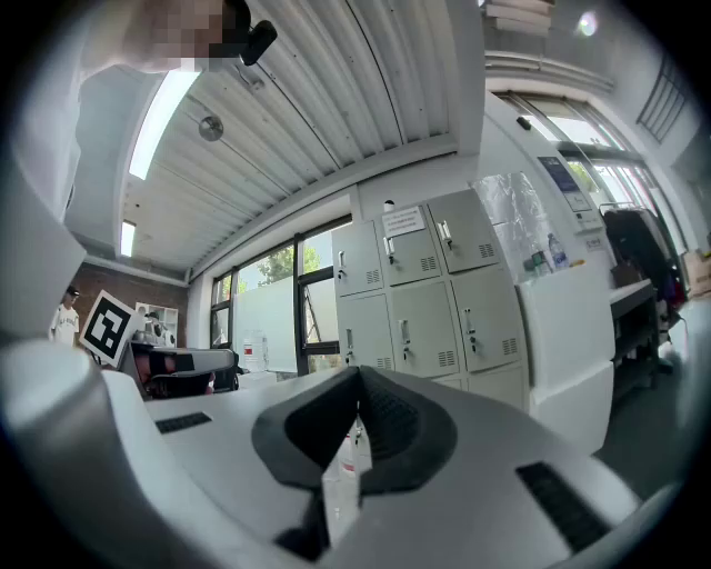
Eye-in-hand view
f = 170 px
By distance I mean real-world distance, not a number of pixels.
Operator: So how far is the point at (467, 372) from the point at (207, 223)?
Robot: 11.2 feet
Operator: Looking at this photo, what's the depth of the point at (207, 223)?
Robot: 6.6 feet
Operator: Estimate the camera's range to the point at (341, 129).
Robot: 4.0 feet
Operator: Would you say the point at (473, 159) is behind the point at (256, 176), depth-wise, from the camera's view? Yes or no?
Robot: No
